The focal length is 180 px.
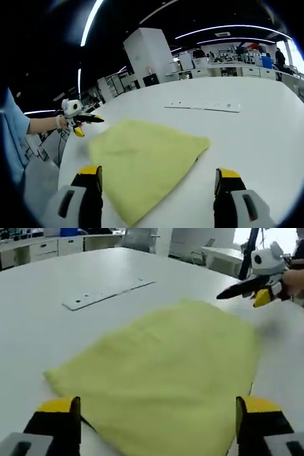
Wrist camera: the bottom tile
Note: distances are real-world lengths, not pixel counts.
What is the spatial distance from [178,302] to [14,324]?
1.251ft

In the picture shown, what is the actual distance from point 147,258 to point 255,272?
0.581 m

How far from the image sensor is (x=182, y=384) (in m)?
0.226

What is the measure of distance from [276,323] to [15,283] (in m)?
0.832

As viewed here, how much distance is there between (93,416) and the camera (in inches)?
6.72

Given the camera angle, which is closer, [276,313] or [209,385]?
[209,385]

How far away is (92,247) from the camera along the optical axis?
92.01 inches

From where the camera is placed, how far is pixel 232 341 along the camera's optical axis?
1.035 ft

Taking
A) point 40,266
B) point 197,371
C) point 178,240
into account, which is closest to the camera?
point 197,371

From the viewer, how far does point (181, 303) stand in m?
0.417

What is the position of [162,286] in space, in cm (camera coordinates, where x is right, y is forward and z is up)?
(3.2, 50.7, 16.6)

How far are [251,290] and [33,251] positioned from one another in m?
2.250

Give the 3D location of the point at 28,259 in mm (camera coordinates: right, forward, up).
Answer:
(-1520, 1585, 956)

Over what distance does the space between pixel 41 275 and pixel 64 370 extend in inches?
19.19

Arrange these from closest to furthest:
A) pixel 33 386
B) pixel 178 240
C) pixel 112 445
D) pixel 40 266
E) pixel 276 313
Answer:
pixel 112 445, pixel 33 386, pixel 276 313, pixel 40 266, pixel 178 240

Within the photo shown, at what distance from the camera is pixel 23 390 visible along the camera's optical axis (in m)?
0.181

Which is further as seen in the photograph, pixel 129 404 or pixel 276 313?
pixel 276 313

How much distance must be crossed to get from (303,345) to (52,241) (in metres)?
2.471

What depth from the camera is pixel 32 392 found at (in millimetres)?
183

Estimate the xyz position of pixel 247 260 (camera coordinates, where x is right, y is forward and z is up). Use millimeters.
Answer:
(588, 881, 489)

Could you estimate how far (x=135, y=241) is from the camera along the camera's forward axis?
8.391 feet

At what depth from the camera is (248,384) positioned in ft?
0.757
